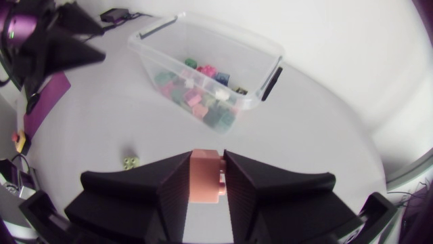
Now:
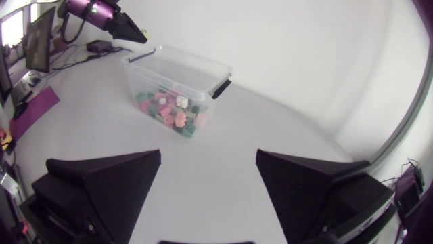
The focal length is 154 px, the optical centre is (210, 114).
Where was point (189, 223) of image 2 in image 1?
[215, 238]
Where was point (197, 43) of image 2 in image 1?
[230, 5]
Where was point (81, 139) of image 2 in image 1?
[95, 136]
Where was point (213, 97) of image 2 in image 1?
[262, 99]
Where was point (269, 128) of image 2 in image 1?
[314, 121]
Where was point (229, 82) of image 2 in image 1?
[280, 69]
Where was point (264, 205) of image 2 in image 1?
hidden
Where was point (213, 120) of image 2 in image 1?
[252, 108]
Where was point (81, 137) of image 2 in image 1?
[94, 133]
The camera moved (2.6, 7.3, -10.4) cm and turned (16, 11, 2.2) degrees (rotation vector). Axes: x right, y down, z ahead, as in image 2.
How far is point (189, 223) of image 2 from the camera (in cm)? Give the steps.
Match in image 1: (215, 238)
Lens distortion: too large to triangulate
Depth by eye ≈ 25.8 cm
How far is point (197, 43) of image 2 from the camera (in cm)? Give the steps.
Match in image 1: (230, 5)
Lens distortion: too large to triangulate
Depth by eye ≈ 68.1 cm
